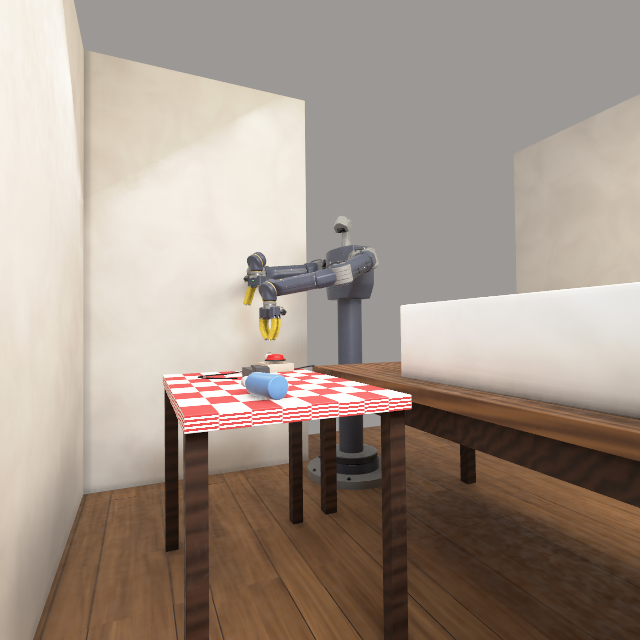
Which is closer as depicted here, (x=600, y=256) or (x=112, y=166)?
(x=112, y=166)

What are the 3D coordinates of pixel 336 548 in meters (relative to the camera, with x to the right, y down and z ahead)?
(0.066, 0.920, 1.642)

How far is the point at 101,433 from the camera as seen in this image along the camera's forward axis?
2.254 meters

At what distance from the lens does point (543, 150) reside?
134.59 inches

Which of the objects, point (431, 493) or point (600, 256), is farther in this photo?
point (600, 256)

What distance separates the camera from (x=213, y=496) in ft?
7.115

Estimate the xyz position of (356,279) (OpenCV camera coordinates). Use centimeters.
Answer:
(21.2, -23.6, 237.2)

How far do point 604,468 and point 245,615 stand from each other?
1.111 metres

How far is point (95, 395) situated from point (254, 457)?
1.003 m

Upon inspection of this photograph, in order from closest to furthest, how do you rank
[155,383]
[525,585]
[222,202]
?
[525,585] < [155,383] < [222,202]

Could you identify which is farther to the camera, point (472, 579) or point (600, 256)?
point (600, 256)

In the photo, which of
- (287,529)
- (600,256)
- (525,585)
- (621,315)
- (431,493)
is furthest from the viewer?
(600,256)

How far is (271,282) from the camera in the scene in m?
1.911

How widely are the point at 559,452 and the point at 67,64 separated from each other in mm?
2287

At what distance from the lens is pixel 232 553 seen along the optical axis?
1.614 m

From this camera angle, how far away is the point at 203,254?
8.199 ft

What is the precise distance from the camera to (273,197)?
268.9cm

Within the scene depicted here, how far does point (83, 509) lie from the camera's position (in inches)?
79.86

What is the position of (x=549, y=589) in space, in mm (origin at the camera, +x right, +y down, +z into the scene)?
(772, 906, 1372)

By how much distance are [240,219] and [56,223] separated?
121.4 centimetres

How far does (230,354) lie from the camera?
2.551 meters

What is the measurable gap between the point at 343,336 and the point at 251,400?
1434 mm

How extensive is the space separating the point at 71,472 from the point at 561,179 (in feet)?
12.578
